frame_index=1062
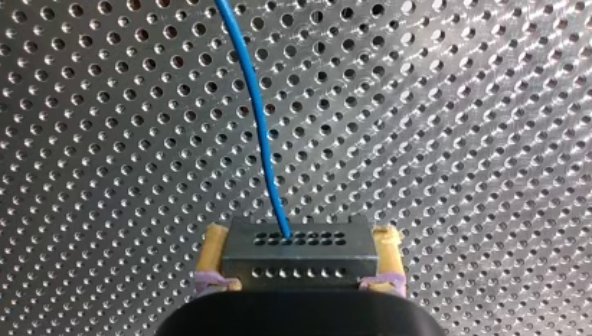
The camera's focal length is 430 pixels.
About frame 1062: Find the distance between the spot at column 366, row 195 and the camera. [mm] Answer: about 351 millimetres
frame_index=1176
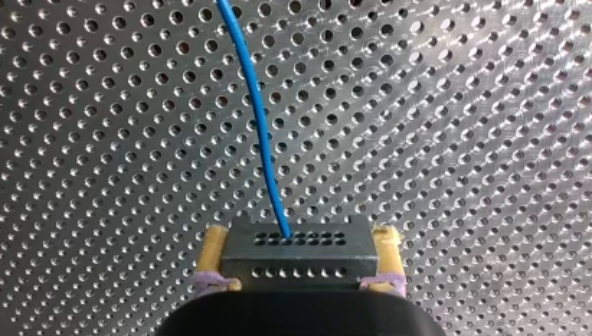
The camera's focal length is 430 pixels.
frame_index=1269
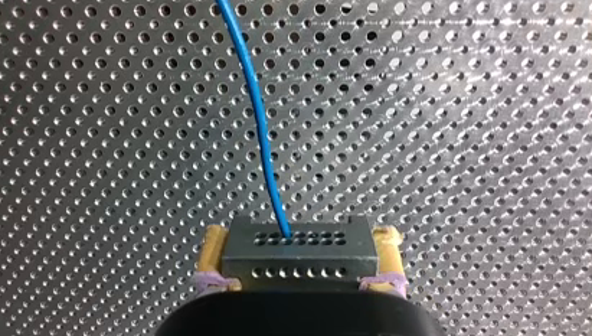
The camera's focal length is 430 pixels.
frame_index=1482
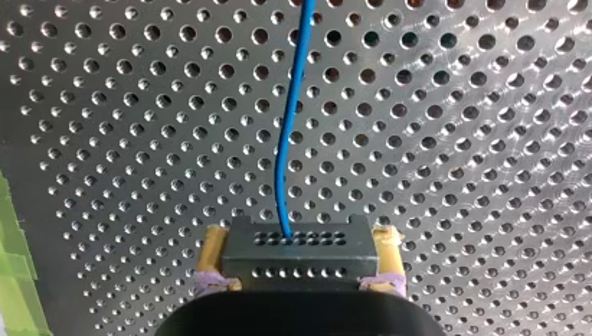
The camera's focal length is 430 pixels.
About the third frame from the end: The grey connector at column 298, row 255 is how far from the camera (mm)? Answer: about 110 millimetres
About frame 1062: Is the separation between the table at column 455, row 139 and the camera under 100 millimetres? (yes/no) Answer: no
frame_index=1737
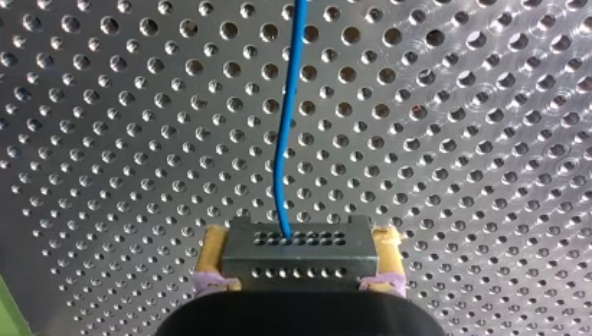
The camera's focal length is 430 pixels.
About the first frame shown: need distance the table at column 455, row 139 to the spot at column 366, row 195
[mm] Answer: about 80 millimetres
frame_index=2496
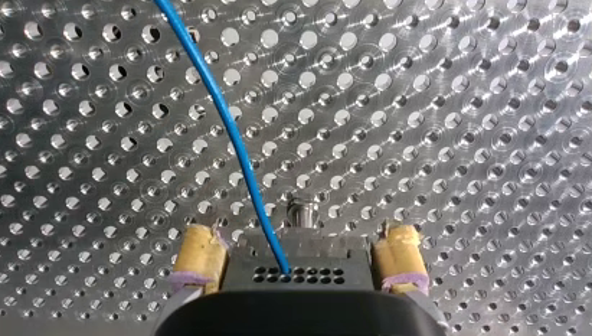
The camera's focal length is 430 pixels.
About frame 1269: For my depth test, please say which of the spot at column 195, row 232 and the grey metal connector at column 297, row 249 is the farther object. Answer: the spot at column 195, row 232
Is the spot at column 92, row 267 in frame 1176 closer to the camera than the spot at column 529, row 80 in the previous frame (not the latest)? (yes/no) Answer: no
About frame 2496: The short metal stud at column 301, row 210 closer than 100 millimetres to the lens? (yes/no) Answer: no
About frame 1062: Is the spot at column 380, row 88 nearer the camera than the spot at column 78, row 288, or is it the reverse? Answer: the spot at column 380, row 88
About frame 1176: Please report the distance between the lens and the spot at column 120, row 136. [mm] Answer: about 337 millimetres
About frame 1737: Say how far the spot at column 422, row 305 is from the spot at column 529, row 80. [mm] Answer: about 182 millimetres
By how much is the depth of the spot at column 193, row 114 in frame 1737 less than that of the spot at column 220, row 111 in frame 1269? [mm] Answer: 128 millimetres
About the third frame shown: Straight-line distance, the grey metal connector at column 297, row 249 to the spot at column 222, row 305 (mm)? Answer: about 34 millimetres
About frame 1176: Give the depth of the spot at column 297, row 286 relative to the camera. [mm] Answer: about 113 millimetres
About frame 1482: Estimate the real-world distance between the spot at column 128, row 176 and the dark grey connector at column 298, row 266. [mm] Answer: about 213 millimetres
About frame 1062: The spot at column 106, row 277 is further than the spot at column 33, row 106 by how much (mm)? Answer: about 75 millimetres
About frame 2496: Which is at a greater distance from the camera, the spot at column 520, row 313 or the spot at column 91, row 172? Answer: the spot at column 520, row 313
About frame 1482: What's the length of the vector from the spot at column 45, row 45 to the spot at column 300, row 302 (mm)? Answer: about 241 millimetres
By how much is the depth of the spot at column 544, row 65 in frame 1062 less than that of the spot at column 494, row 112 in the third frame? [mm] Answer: 55 millimetres
